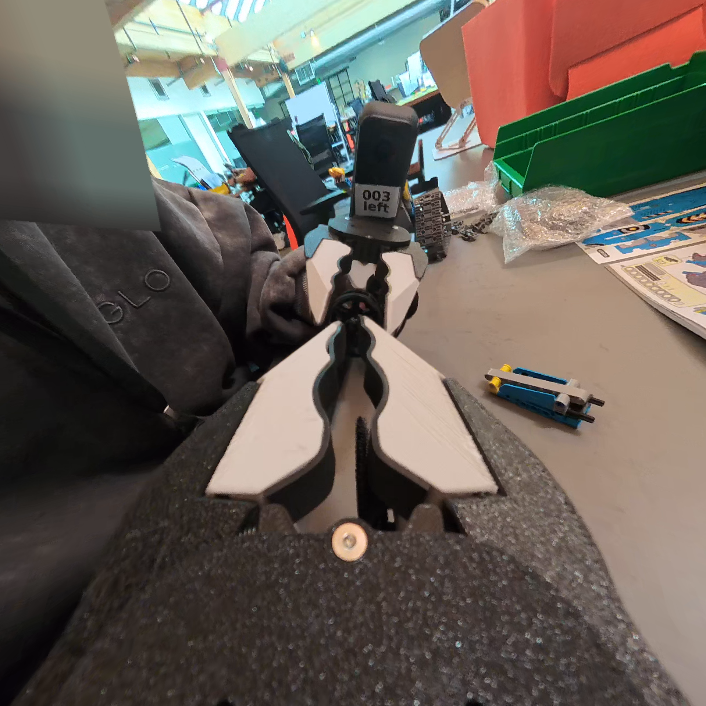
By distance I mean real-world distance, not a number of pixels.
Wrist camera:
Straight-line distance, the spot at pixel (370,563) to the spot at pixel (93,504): 274 mm.
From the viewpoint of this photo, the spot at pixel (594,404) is 203 mm away.
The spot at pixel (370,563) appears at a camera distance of 49 mm.
